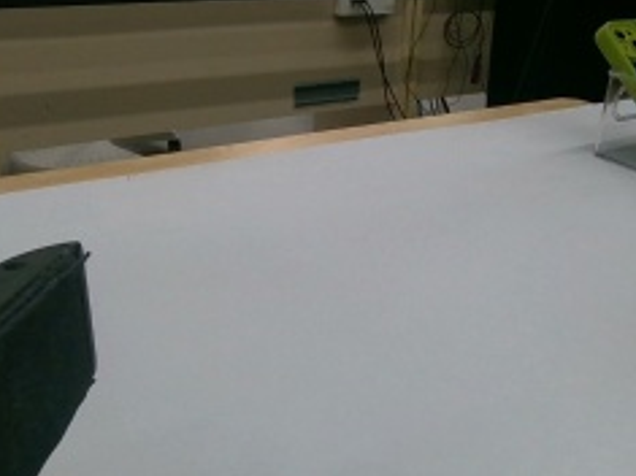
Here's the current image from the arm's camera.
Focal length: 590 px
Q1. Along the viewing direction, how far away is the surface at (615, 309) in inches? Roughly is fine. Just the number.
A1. 12

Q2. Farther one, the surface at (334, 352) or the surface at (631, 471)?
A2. surface at (334, 352)

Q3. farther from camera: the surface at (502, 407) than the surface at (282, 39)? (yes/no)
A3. No.

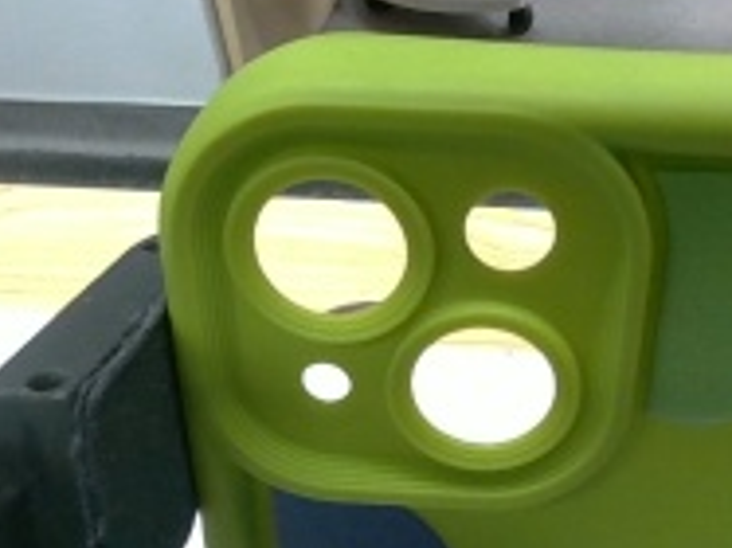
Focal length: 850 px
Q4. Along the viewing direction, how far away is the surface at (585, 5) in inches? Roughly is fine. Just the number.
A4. 73

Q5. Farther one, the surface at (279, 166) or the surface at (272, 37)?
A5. surface at (272, 37)

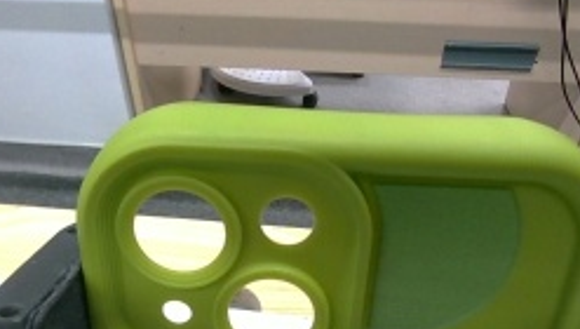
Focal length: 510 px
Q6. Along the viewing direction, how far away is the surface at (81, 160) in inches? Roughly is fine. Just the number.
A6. 60

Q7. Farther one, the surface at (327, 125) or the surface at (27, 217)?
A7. surface at (27, 217)

